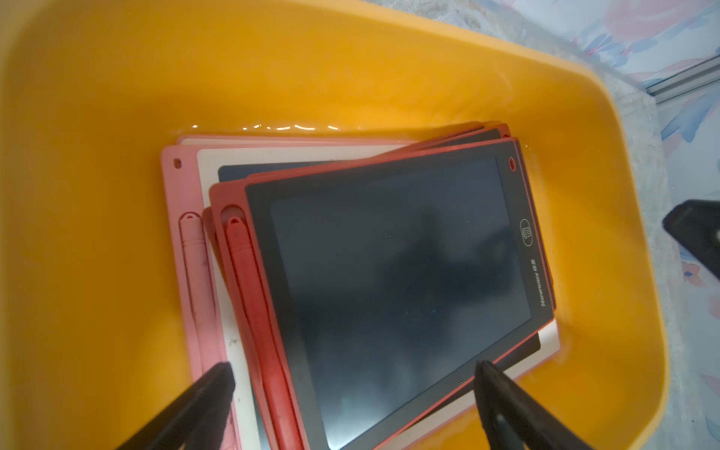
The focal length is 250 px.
**The gripper stays where it is. In which sideways direction in the picture should the red stylus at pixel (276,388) be moved to line up with it? Format: JSON**
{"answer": "right"}

**in the photo, which way should the gripper shift sideways to get out of the way of the red tablet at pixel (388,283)? Format: JSON**
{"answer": "left"}

**Where is the red stylus vertically in the frame compared to the red tablet, up or down? Format: JSON**
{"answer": "down"}

**Is it true that advancing the gripper 9 centimetres would make its fingertips undershoot the red tablet? Format: JSON**
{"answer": false}

